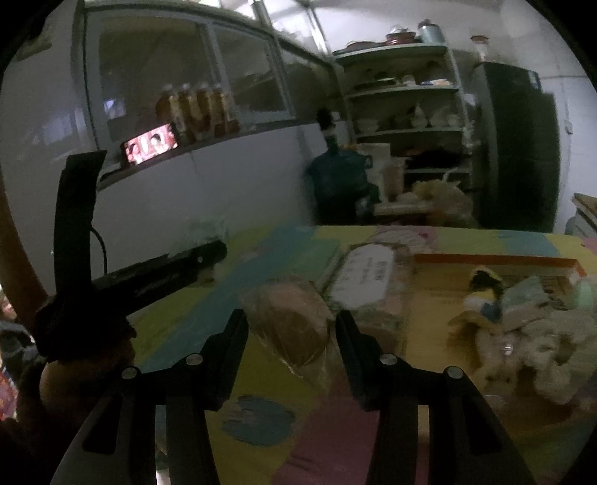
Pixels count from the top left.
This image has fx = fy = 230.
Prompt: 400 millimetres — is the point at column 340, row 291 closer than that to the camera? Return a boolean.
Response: True

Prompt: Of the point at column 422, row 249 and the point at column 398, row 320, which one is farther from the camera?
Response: The point at column 422, row 249.

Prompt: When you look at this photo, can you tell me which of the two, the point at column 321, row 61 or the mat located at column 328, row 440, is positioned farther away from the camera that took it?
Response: The point at column 321, row 61.

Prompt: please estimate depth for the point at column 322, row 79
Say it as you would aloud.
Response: One thousand five hundred thirty-six millimetres.

